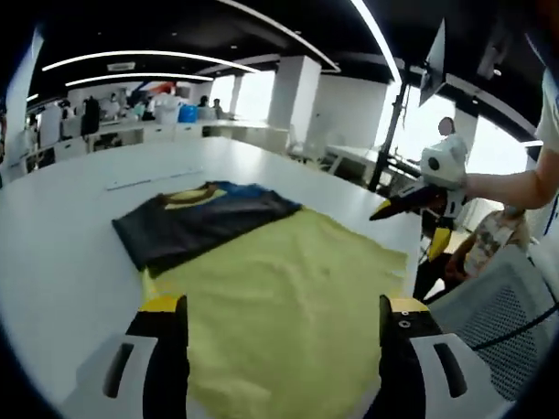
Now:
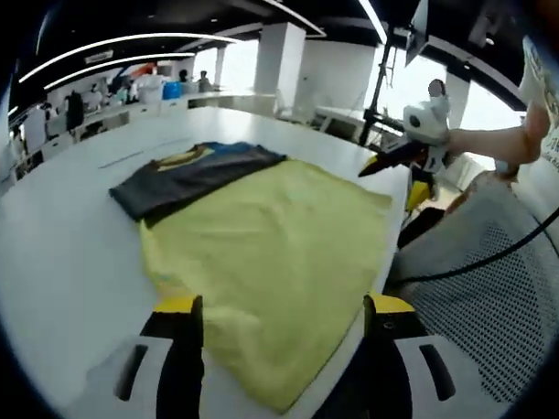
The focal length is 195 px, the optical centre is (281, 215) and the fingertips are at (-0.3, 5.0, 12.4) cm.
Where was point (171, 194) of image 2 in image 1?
[178, 241]
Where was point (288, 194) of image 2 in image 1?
[303, 253]
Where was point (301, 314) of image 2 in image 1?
[311, 387]
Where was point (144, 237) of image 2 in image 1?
[146, 289]
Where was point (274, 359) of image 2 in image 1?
out of view
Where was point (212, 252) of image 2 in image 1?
[221, 316]
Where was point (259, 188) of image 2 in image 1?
[273, 244]
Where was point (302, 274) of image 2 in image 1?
[314, 348]
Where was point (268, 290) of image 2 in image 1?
[279, 363]
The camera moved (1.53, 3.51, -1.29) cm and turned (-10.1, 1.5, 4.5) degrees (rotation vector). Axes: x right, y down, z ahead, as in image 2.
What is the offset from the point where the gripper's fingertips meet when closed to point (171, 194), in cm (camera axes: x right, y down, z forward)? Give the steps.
Match in image 1: (178, 241)
Lens distortion: too large to triangulate
Depth by eye ≈ 24.5 cm
Right of the camera ≈ -15.8 cm
Down from the camera ≈ -3.0 cm
From the fingertips = (right, down, depth) - fingertips = (-15.8, -3.0, 24.5) - (-0.3, 5.0, 12.4) = (-15.5, -8.0, 12.1) cm
Between the fingers? no
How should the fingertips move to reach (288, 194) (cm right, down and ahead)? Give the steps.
Match in image 1: (303, 253)
Lens distortion: small
Corrected for the turn = (303, 253) rotated by (10.1, -1.5, -4.5) degrees = (299, 217)
Shift in y = 217 - 194 = 23 px
Pixels from centre = 217 - 215 = 2 px
Depth = (focal length * move down - pixels from centre * move ahead) / shift = (195 * 3.51 - 2 * (-1.29)) / 23 = (684.45 - (-2.58)) / 23 = 687.03 / 23 = 29.9 cm
Right of the camera = (x - centre x) * depth / focal length = (288 - 281) * 29.9 / 195 = 1.1 cm
Down from the camera = (y - centre y) * depth / focal length = (194 - 215) * 29.9 / 195 = -3.2 cm
From the fingertips = (right, down, depth) - fingertips = (1.1, -3.2, 29.9) - (-0.3, 5.0, 12.4) = (1.4, -8.2, 17.5) cm
Between the fingers? no
